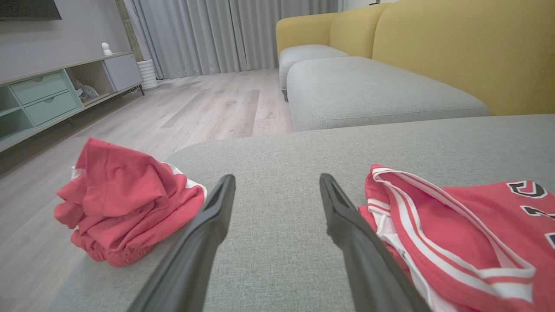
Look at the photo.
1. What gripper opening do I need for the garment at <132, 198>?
11.7 cm.
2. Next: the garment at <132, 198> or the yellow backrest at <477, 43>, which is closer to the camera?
The garment.
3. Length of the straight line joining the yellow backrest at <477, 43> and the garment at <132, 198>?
105.5 cm.
